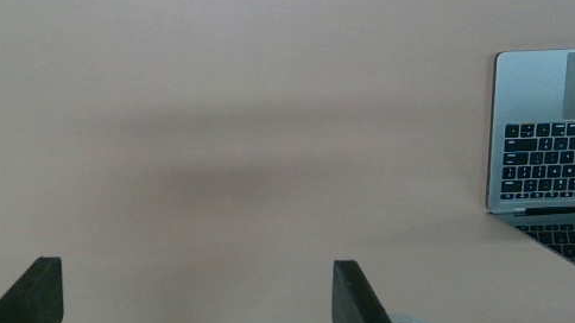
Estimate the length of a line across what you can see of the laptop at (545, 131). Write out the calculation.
Real span ≈ 23.7 cm
Opposite edges: (545, 50), (545, 245)
Span in pixels = 245 − 50 = 195 px
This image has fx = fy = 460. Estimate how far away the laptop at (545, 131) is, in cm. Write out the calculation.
Depth = focal length × real span / span in pixels = 460 × 23.7 / 195 = 55.9 cm
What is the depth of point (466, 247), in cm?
60.8
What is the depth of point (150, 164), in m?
0.595
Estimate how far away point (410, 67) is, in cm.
56.7
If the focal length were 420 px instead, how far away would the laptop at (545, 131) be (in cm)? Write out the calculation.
Depth = focal length × real span / span in pixels = 420 × 23.7 / 195 = 51.0 cm
